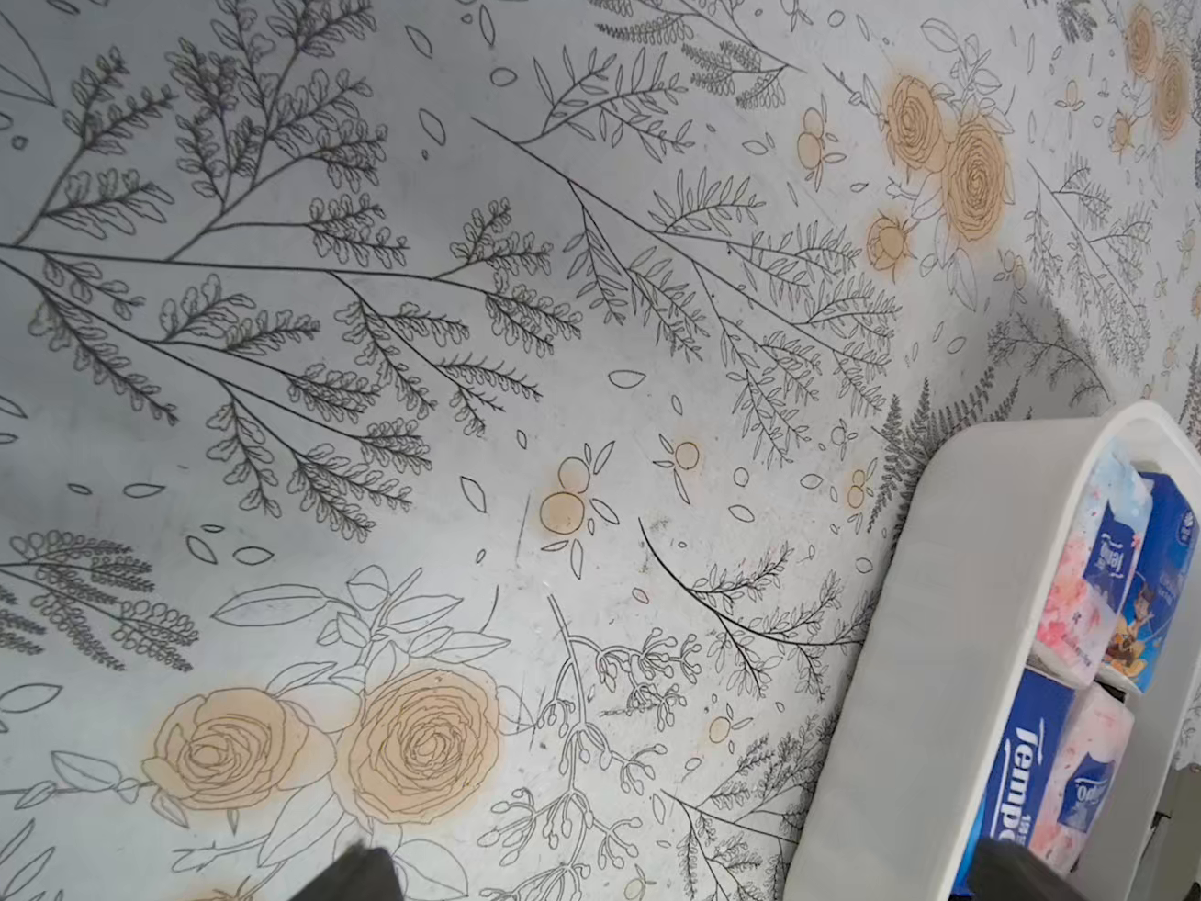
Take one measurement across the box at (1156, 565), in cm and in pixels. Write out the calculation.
Actual size ≈ 7.9 cm
Opposite edges: (1129, 690), (1175, 484)
Size in pixels = √((1175 − 1129)² + (690 − 484)²) = 211 px
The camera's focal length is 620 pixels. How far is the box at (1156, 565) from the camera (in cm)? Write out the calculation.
Distance = focal length × actual size / size in pixels = 620 × 7.9 / 211 = 23.2 cm
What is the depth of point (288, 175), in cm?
12.4
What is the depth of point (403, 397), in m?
0.142
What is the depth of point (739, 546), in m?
0.205
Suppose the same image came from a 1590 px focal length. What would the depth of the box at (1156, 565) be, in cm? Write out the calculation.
Distance = focal length × actual size / size in pixels = 1590 × 7.9 / 211 = 59.5 cm
